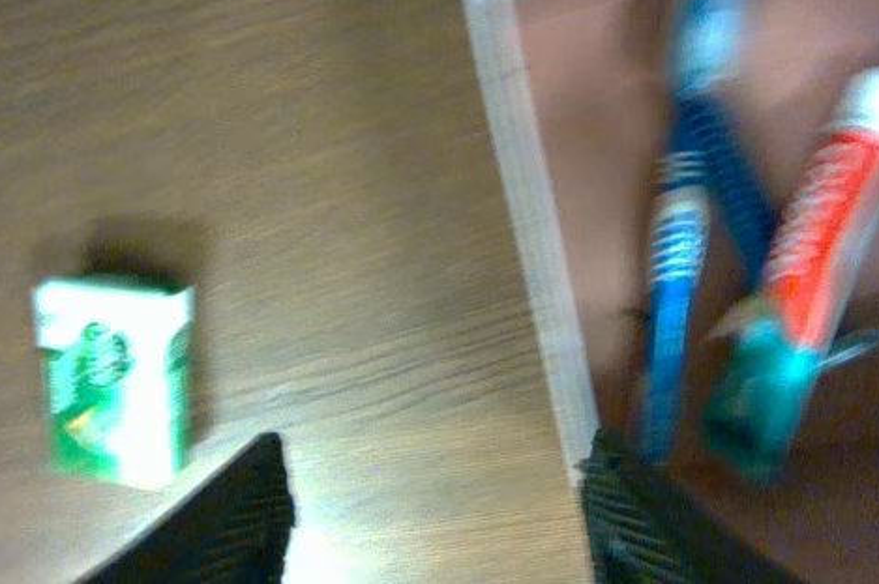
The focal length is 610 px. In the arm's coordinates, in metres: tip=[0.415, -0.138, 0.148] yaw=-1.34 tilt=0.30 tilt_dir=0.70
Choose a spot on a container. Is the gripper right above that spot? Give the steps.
Container: at (525, 285)
Where the gripper would land: (493, 262)
Error right in the image ~ 0.013 m
Error up in the image ~ -0.009 m
Image right, in the arm's axes = (cos(yaw), sin(yaw)) = (cos(-1.34), sin(-1.34)) = (0.229, -0.973)
Image up, in the arm's axes = (-sin(yaw), cos(yaw)) = (0.973, 0.229)
Move = error right * image right + error up * image up = 0.013 * (0.229, -0.973) + (-0.009) * (0.973, 0.229) = (-0.006, -0.015) m
New position = tip + move = (0.415, -0.138) + (-0.006, -0.015) = (0.409, -0.153) m
Length of the move = sqrt((-0.006)**2 + (-0.015)**2) = 0.016 m
Lined up (within 0.02 m)? 0.016 < 0.02, so yes
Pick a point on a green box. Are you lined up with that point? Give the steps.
Green box: at (117, 377)
Where the gripper would land: (493, 262)
Error right in the image ~ -0.150 m
Error up in the image ~ -0.047 m
Image right, in the arm's axes = (cos(yaw), sin(yaw)) = (cos(-1.34), sin(-1.34)) = (0.229, -0.973)
Image up, in the arm's axes = (-sin(yaw), cos(yaw)) = (0.973, 0.229)
Move = error right * image right + error up * image up = -0.150 * (0.229, -0.973) + (-0.047) * (0.973, 0.229) = (-0.080, 0.135) m
New position = tip + move = (0.415, -0.138) + (-0.080, 0.135) = (0.335, -0.003) m
Length of the move = sqrt((-0.080)**2 + 0.135**2) = 0.157 m
Lined up (within 0.02 m)? 0.157 >= 0.02, so no
